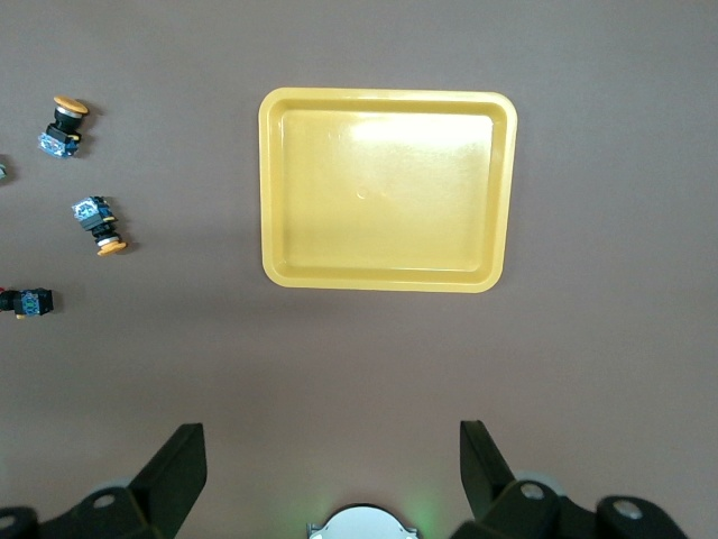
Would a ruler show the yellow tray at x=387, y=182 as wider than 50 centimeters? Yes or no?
No.
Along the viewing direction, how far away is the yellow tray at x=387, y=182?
23.7 inches.
